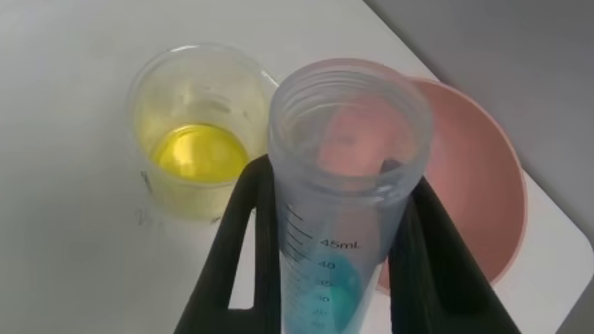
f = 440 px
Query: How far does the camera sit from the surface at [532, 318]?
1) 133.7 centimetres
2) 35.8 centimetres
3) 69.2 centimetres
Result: 2) 35.8 centimetres
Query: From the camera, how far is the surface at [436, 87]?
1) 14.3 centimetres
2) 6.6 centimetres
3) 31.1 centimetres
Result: 3) 31.1 centimetres
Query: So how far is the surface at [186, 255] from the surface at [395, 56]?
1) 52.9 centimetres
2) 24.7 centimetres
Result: 2) 24.7 centimetres
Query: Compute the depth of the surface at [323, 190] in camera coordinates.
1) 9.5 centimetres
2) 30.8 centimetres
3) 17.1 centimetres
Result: 1) 9.5 centimetres
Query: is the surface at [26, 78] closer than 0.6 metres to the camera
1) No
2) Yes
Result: 2) Yes
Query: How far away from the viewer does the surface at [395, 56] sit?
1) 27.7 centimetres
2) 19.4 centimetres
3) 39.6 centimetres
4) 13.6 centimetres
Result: 3) 39.6 centimetres
